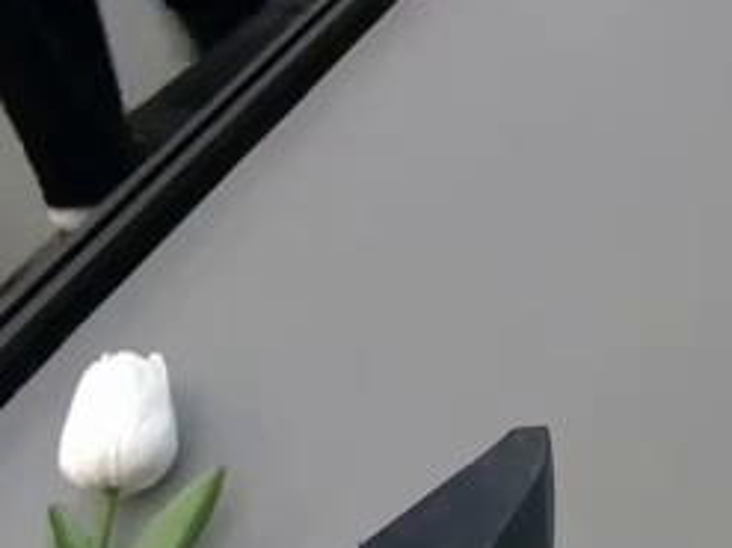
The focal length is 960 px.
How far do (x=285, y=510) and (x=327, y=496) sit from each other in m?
0.013

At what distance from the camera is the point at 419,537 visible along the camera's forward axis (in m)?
0.076

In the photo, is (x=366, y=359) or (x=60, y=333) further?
(x=60, y=333)

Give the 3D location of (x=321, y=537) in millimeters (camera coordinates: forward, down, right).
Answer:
(298, 80, -12)

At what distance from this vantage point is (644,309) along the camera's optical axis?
0.324 m

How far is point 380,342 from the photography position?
0.347 meters

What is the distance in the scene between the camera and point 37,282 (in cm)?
39.5

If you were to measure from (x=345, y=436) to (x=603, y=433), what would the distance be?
0.085 meters

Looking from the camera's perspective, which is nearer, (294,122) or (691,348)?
(691,348)

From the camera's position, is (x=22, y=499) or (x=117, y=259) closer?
(x=22, y=499)

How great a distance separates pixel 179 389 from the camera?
357mm

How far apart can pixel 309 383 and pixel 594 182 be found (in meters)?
0.135

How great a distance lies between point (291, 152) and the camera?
1.436 ft

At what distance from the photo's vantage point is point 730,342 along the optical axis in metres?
0.303

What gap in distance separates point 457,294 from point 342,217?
0.069m

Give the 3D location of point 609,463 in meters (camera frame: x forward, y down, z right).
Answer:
(0.286, 0.058, 0.074)

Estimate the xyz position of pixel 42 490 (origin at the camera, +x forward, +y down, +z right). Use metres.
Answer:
(0.342, 0.071, -0.102)

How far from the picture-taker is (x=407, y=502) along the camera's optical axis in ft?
0.980

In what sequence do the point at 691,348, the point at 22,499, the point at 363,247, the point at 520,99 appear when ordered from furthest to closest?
the point at 520,99, the point at 363,247, the point at 22,499, the point at 691,348

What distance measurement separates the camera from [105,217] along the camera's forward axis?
1.358ft

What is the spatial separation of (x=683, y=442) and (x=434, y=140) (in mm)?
188

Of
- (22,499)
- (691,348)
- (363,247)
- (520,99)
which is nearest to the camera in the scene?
(691,348)
